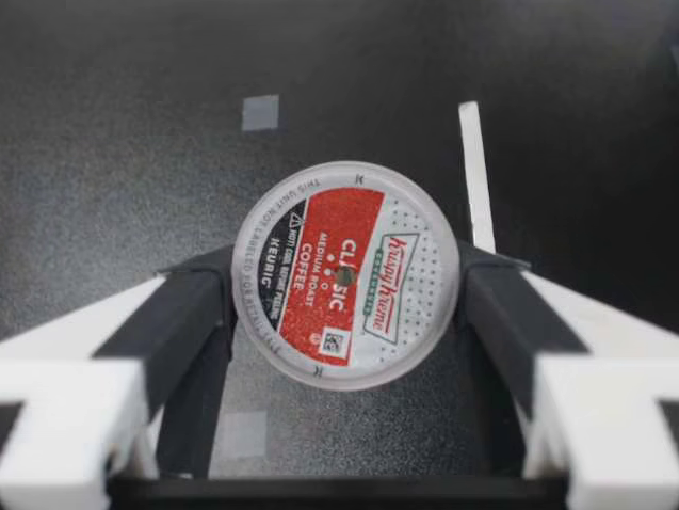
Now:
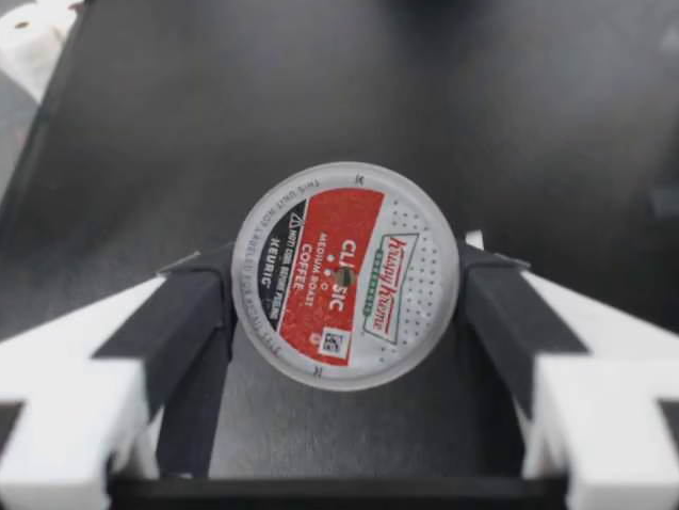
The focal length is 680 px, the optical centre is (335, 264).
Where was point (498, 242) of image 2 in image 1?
[495, 107]
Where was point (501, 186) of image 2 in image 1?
[499, 39]
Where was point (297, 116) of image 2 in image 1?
out of view
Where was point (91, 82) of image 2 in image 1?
out of view
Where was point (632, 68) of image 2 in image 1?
out of view
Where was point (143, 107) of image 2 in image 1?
out of view
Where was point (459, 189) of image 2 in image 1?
[450, 44]
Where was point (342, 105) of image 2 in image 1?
out of view
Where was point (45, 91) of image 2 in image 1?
out of view
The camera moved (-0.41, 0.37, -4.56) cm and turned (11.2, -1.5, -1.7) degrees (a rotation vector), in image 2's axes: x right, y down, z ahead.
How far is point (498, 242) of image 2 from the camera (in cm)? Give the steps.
Same point in image 1: (495, 107)
Lens distortion: small
Without the rotation = (495, 107) rotated by (-11.2, 1.5, 1.7) degrees = (512, 247)
Shift in x = 512 - 498 = 14 px
Pixels from centre = 512 - 335 = 177 px
Depth = (focal length × move right - pixels from centre × move ahead) / shift = (680 × (-0.41) - 177 × (-4.56)) / 14 = (-278.8 - (-807.12)) / 14 = 528.32 / 14 = 37.7 cm
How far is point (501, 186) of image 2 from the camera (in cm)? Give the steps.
Same point in image 1: (499, 39)
Lens distortion: small
Without the rotation = (499, 39) rotated by (-11.2, 1.5, 1.7) degrees = (515, 183)
Shift in x = 515 - 501 = 14 px
Pixels from centre = 515 - 335 = 180 px
Depth = (focal length × move right - pixels from centre × move ahead) / shift = (680 × (-0.41) - 180 × (-4.56)) / 14 = (-278.8 - (-820.8)) / 14 = 542 / 14 = 38.7 cm
